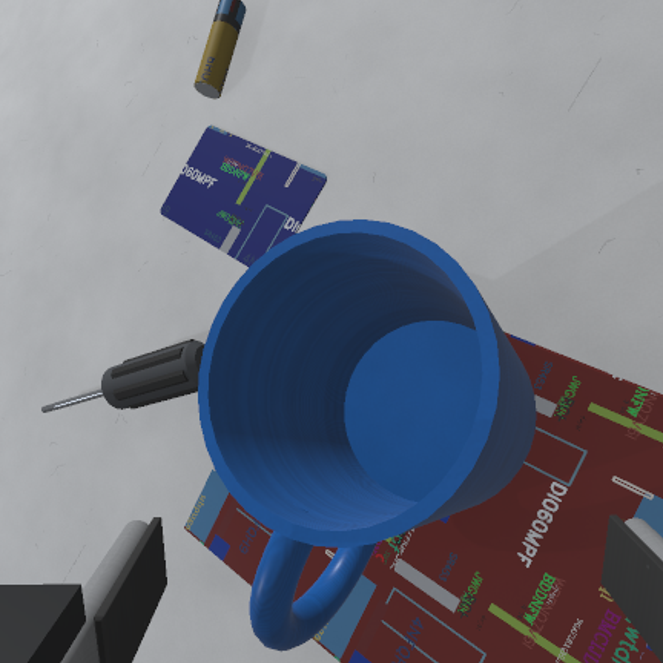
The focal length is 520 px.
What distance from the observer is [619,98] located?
0.620ft

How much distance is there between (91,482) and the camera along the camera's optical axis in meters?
0.257

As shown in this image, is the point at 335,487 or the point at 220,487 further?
the point at 220,487

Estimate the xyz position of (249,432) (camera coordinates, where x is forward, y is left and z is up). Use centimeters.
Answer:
(12.9, 2.1, -2.5)

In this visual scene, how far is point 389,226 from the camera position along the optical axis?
0.357 feet

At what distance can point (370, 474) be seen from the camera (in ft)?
0.587

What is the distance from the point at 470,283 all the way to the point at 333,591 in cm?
9.9

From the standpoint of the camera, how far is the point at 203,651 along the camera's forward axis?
20.9cm

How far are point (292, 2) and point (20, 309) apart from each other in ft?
0.767

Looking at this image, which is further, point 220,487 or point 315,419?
point 220,487

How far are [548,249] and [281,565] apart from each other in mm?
141

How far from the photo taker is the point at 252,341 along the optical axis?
134 mm

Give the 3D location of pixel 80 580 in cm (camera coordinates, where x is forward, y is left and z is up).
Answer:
(24.6, 12.1, -12.1)

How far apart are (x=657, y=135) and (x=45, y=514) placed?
12.55 inches

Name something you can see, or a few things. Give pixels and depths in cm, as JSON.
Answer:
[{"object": "mug", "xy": [355, 405], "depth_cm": 18.7}, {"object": "card", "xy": [241, 195], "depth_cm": 25.5}, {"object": "battery", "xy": [220, 46], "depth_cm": 26.9}, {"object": "screwdriver", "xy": [146, 378], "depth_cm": 22.7}, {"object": "book", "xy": [531, 553], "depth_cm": 15.6}]

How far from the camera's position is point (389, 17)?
0.793 ft

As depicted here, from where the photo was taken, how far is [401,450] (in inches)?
6.95
